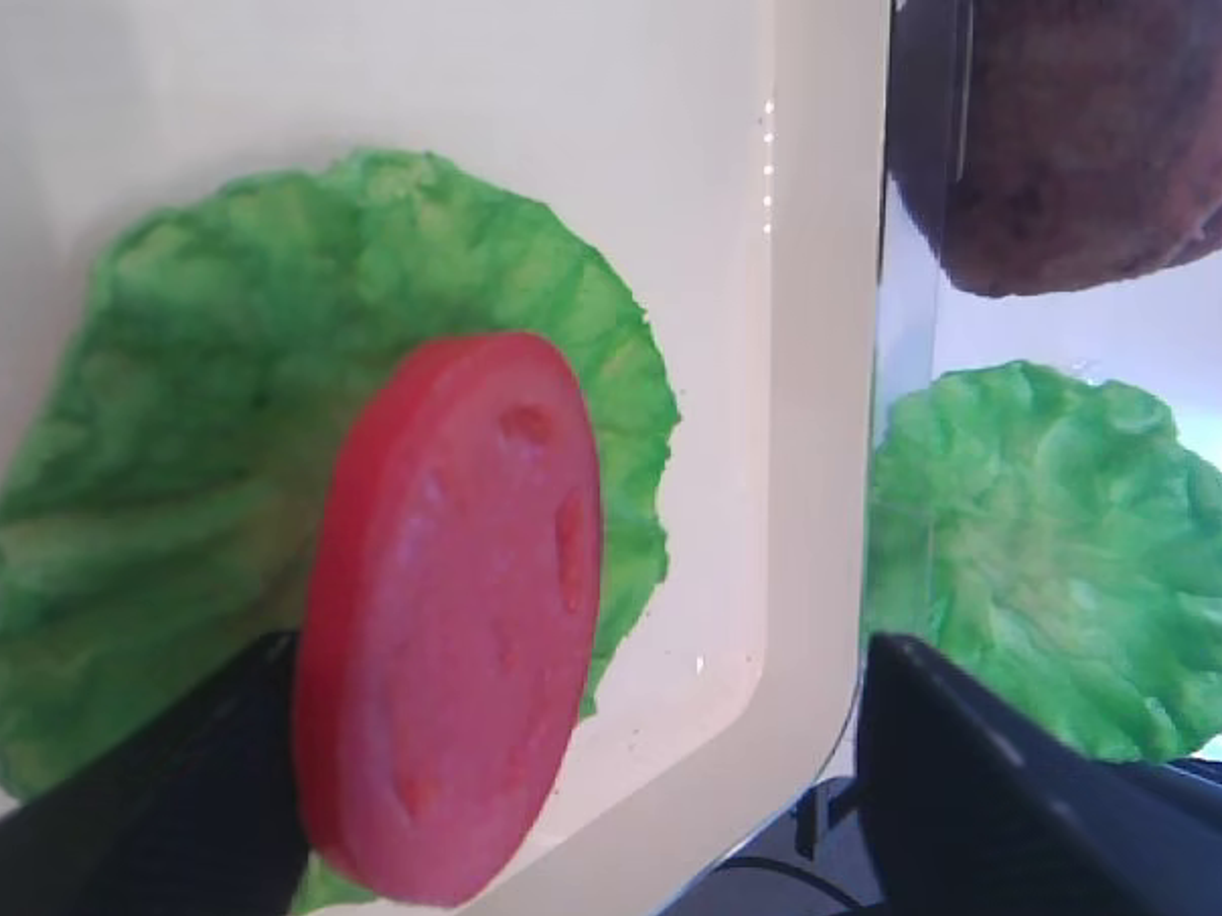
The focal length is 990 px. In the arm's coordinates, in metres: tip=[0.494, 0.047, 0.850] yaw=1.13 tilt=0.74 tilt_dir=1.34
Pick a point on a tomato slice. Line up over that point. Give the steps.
Tomato slice: pixel (452, 611)
Where the gripper would land: (520, 635)
Gap right in the picture ≈ -0.014 m
Gap up in the picture ≈ 0.009 m
Picture right, in the arm's axes = (cos(yaw), sin(yaw)) = (cos(1.13), sin(1.13)) = (0.427, 0.904)
Picture up, in the arm's axes = (-sin(yaw), cos(yaw)) = (-0.904, 0.427)
Move = gap right · picture right + gap up · picture up = -0.014 · (0.427, 0.904) + 0.009 · (-0.904, 0.427) = (-0.014, -0.009) m
Target = tip + move = (0.494, 0.047) + (-0.014, -0.009) = (0.480, 0.038) m
Length of the move = √((-0.014)² + (-0.009)²) = 0.017 m
Lined up before moving (within 0.02 m)? 0.017 < 0.02, so yes
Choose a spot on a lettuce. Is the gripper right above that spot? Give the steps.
Lettuce: pixel (201, 467)
Where the gripper would land: (520, 635)
Gap right in the picture ≈ -0.026 m
Gap up in the picture ≈ 0.021 m
Picture right, in the arm's axes = (cos(yaw), sin(yaw)) = (cos(1.13), sin(1.13)) = (0.427, 0.904)
Picture up, in the arm's axes = (-sin(yaw), cos(yaw)) = (-0.904, 0.427)
Move = gap right · picture right + gap up · picture up = -0.026 · (0.427, 0.904) + 0.021 · (-0.904, 0.427) = (-0.030, -0.015) m
Target = tip + move = (0.494, 0.047) + (-0.030, -0.015) = (0.464, 0.032) m
Length of the move = √((-0.030)² + (-0.015)²) = 0.034 m
Lined up (within 0.02 m)? 0.034 ≥ 0.02, so no
